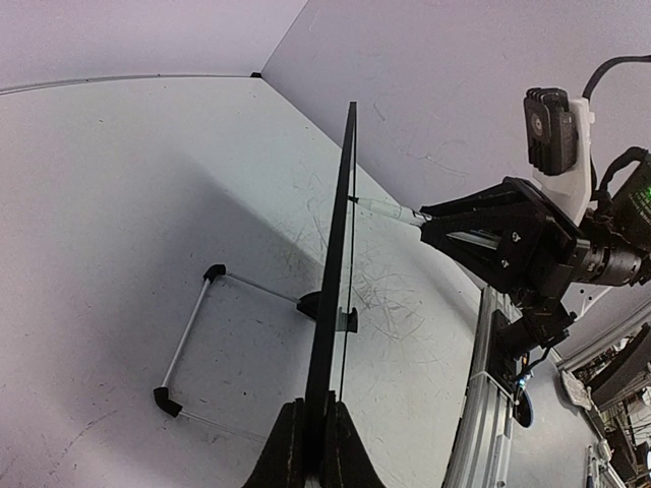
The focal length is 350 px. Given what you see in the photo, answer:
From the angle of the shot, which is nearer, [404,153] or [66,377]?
[66,377]

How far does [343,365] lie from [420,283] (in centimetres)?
26.1

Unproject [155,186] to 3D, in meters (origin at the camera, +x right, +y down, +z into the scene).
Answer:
(-0.185, -0.058, 0.364)

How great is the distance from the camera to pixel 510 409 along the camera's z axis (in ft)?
1.489

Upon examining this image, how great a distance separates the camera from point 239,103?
0.620 m

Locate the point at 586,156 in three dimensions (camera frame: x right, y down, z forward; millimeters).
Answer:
(174, -53, 172)

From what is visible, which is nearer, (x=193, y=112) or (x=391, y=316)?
(x=391, y=316)

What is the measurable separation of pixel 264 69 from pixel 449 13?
0.476 metres

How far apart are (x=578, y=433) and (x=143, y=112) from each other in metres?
1.077

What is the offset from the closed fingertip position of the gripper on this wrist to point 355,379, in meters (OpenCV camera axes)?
(0.041, 0.101, 0.256)

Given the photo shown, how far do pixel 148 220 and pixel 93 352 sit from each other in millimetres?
155

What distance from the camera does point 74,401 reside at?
0.185 metres

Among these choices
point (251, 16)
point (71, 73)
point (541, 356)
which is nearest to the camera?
point (71, 73)

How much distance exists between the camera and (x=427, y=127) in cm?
68.7

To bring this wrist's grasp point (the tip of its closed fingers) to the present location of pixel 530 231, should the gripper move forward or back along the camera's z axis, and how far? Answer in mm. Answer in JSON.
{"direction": "forward", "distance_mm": 105}

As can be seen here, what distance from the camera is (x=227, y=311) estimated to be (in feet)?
1.044

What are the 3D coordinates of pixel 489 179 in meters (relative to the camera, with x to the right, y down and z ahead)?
(0.362, -0.122, 0.657)

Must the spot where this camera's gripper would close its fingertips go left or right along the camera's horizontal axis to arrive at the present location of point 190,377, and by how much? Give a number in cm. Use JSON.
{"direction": "left", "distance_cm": 10.3}

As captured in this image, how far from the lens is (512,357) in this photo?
530mm

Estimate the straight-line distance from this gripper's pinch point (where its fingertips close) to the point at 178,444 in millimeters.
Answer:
186

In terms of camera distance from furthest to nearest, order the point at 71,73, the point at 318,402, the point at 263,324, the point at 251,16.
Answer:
the point at 251,16 > the point at 71,73 > the point at 263,324 > the point at 318,402

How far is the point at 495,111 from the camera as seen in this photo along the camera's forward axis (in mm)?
606

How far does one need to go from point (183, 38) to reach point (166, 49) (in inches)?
1.57

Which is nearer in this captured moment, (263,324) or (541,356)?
(263,324)

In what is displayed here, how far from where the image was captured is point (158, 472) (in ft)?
0.615

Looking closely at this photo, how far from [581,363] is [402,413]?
644 mm

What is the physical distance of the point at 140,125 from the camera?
0.416 m
